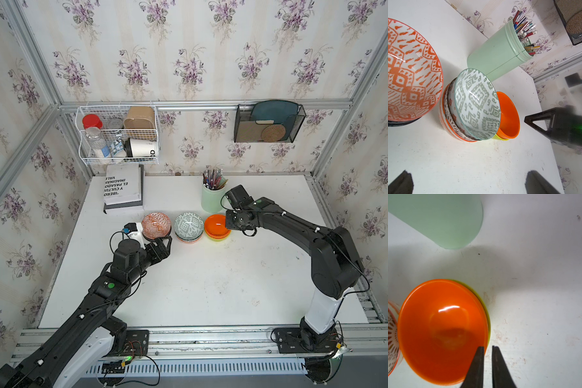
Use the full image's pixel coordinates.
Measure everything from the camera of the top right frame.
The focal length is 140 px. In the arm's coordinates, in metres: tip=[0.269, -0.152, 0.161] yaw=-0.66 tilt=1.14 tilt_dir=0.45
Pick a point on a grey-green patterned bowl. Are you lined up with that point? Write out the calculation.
Grey-green patterned bowl: at (477, 103)
Spot straight below the gripper: (395, 177)
Gap right in the image ≈ 0.120 m
Gap up in the image ≈ 0.132 m
Image right, in the arm's axes = (cos(yaw), sin(yaw)) = (cos(-0.66), sin(-0.66)) = (0.790, -0.613)
Image up, in the arm's axes = (-sin(yaw), cos(yaw)) = (0.613, 0.790)
Move = gap right × image right + gap up × image up = 0.120 × (0.790, -0.613) + 0.132 × (0.613, 0.790) = (0.176, 0.031) m
Goal = tip + move = (0.269, -0.152) + (0.176, 0.031) = (0.445, -0.121) m
Distance to move = √(0.176² + 0.031²) = 0.179 m
Lined up (within 0.02 m)? 0.179 ≥ 0.02, so no
